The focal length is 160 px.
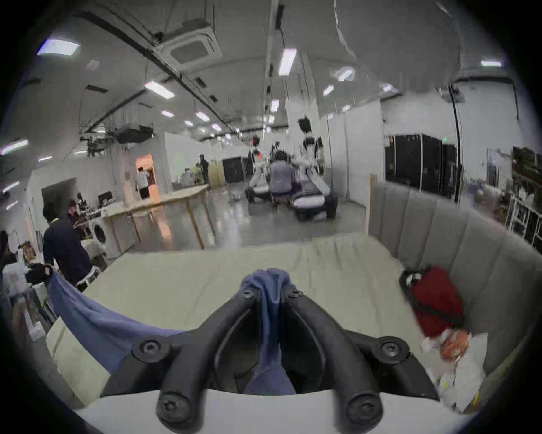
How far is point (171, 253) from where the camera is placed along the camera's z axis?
1016 millimetres

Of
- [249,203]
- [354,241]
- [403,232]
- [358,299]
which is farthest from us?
[249,203]

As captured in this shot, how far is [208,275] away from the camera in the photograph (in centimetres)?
76.4

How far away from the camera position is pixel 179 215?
392.8 cm

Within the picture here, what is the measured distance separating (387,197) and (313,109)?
307.5 cm

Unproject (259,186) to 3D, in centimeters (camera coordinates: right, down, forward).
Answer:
(-28.2, -71.9, 369.9)

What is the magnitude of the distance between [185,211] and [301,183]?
3.357 metres

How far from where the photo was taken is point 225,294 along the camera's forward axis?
0.629 m

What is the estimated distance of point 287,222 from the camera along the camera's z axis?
2.515 m

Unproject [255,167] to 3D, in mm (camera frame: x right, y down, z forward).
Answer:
(-363, -1145, 3573)

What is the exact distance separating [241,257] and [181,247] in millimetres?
1723

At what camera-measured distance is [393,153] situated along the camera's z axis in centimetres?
308.3

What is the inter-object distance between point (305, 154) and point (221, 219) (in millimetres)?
2008

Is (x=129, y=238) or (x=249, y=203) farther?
(x=249, y=203)

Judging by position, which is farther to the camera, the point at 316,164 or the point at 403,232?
the point at 316,164

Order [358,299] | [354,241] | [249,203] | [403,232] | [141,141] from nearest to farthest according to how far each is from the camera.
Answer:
[358,299]
[403,232]
[354,241]
[249,203]
[141,141]

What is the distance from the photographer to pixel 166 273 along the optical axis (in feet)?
2.583

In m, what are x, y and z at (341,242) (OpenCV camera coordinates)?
(0.429, 0.151, 0.906)

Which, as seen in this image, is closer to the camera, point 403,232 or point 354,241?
point 403,232

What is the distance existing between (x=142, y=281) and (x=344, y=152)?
139.51 inches

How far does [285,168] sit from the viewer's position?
9.288ft

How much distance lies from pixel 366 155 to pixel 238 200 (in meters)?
3.343

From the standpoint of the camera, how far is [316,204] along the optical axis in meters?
2.270
